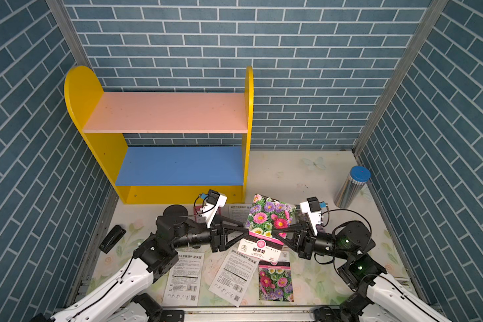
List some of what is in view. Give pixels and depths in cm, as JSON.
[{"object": "steel bottle blue cap", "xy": [353, 183], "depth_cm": 90.1}]
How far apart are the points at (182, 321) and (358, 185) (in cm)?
75.6
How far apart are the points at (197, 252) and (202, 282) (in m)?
0.11
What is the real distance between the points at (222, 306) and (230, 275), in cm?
9.9
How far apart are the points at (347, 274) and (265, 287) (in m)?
0.32
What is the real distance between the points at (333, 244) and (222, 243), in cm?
28.4
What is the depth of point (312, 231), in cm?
62.0
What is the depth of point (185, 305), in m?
0.79
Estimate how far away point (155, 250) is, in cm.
56.9
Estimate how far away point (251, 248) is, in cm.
66.3
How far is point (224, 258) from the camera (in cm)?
87.9
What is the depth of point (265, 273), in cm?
85.0
